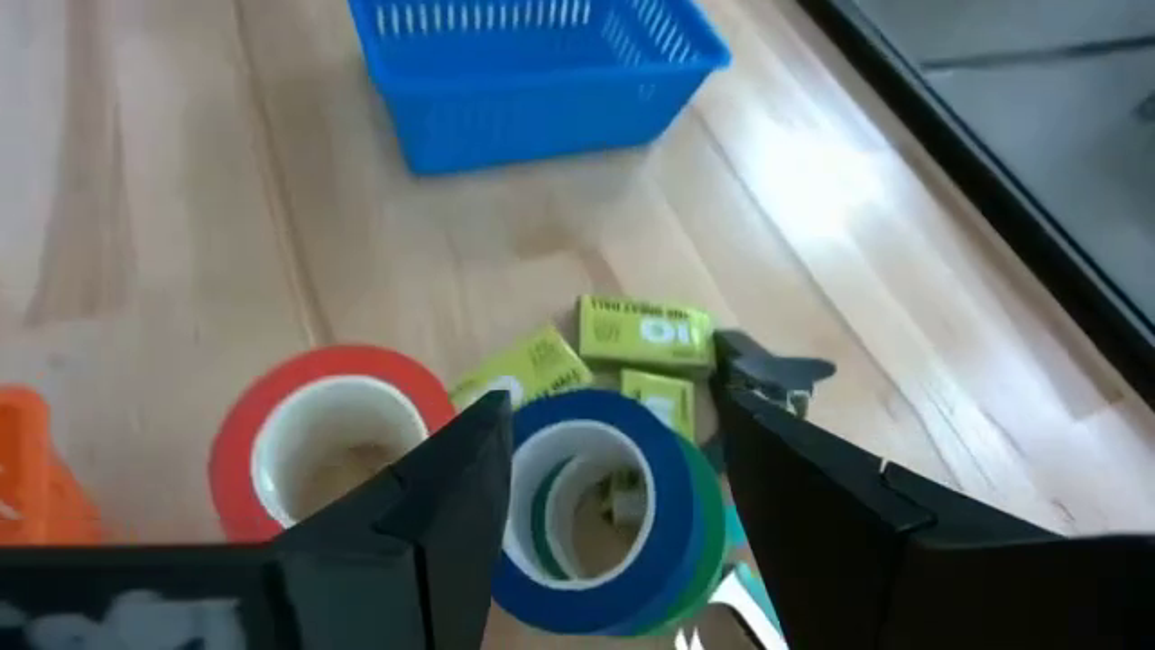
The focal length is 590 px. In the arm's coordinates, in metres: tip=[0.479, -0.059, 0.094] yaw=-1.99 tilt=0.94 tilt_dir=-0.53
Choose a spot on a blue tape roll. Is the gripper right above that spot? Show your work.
Blue tape roll: pixel (596, 425)
Going straight down, the gripper lands at: (565, 540)
Gap right in the picture ~ 0.002 m
Gap up in the picture ~ 0.018 m
Picture right, in the arm's axes = (cos(yaw), sin(yaw)) = (cos(-1.99), sin(-1.99)) = (-0.407, -0.913)
Picture up, in the arm's axes = (-sin(yaw), cos(yaw)) = (0.913, -0.407)
Move = gap right * picture right + gap up * picture up = 0.002 * (-0.407, -0.913) + 0.018 * (0.913, -0.407) = (0.016, -0.009) m
New position = tip + move = (0.479, -0.059) + (0.016, -0.009) = (0.495, -0.068) m
Distance to move = sqrt(0.016**2 + (-0.009)**2) = 0.018 m
Lined up (within 0.02 m)? 0.018 < 0.02, so yes
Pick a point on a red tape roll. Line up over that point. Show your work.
Red tape roll: pixel (370, 362)
Going straight down, the gripper lands at: (565, 540)
Gap right in the picture ~ -0.062 m
Gap up in the picture ~ 0.035 m
Picture right, in the arm's axes = (cos(yaw), sin(yaw)) = (cos(-1.99), sin(-1.99)) = (-0.407, -0.913)
Picture up, in the arm's axes = (-sin(yaw), cos(yaw)) = (0.913, -0.407)
Move = gap right * picture right + gap up * picture up = -0.062 * (-0.407, -0.913) + 0.035 * (0.913, -0.407) = (0.057, 0.042) m
New position = tip + move = (0.479, -0.059) + (0.057, 0.042) = (0.536, -0.017) m
Distance to move = sqrt(0.057**2 + 0.042**2) = 0.071 m
Lined up to begin with (within 0.02 m)? 0.071 >= 0.02, so no
